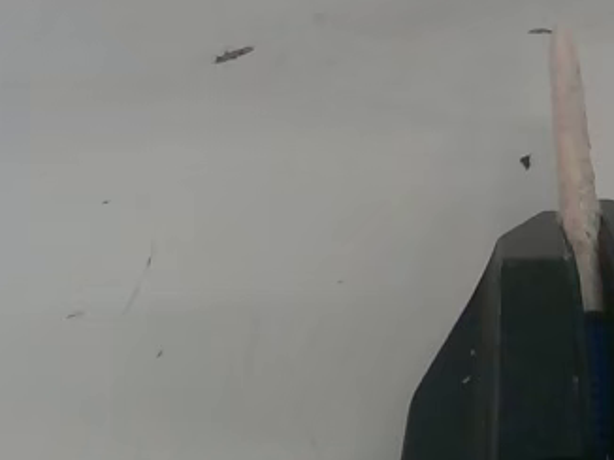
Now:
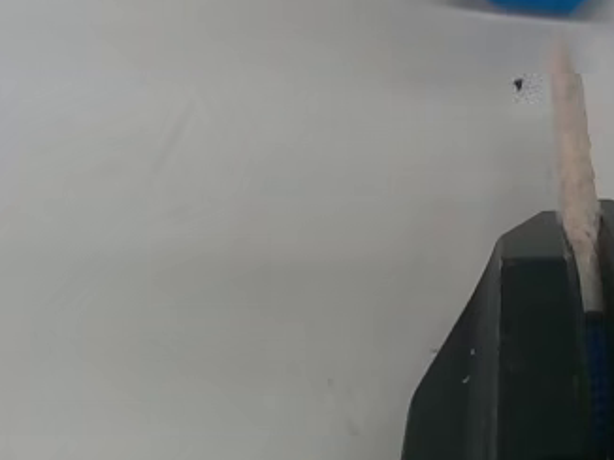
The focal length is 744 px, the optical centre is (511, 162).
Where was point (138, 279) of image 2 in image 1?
[130, 440]
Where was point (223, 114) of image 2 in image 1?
[207, 231]
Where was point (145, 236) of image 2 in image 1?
[133, 386]
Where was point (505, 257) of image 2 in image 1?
on the gripper
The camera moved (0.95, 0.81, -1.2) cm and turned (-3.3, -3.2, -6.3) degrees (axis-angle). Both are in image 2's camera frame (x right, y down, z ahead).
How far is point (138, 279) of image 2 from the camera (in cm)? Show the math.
In image 1: (130, 440)
Lens distortion: small
Without the rotation = (130, 440) rotated by (3.3, 3.2, 6.3) degrees = (163, 347)
Parallax in y = 347 - 279 = 68 px
Pixels from centre = 347 - 162 = 185 px
Depth = (focal length × move down - pixels from centre × move ahead) / parallax = (744 × 0.81 - 185 × (-1.2)) / 68 = (602.64 - (-222)) / 68 = 824.64 / 68 = 12.1 cm
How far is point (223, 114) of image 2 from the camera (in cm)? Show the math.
In image 1: (207, 231)
Lens distortion: small
Without the rotation = (207, 231) rotated by (3.3, 3.2, 6.3) degrees = (252, 156)
Parallax in y = 156 - 114 = 42 px
Pixels from centre = 156 - 162 = -6 px
Depth = (focal length × move down - pixels from centre × move ahead) / parallax = (744 × 0.81 - (-6) × (-1.2)) / 42 = (602.64 - 7.2) / 42 = 595.44 / 42 = 14.2 cm
